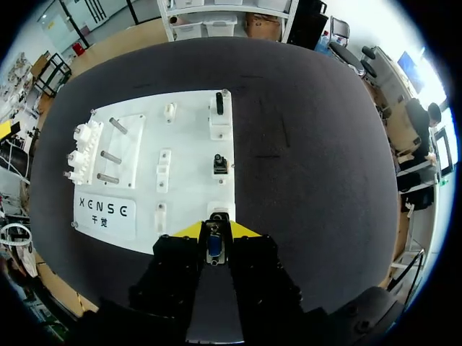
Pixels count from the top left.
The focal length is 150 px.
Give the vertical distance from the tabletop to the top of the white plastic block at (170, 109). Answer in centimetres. 2.1 cm
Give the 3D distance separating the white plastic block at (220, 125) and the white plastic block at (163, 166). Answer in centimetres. 9.3 cm
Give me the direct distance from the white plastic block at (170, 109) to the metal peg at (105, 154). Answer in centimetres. 11.5 cm
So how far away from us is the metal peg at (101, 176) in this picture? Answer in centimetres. 14.7 cm
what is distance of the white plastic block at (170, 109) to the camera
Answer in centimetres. 20.6 cm
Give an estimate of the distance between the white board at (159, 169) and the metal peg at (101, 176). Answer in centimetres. 8.2 cm
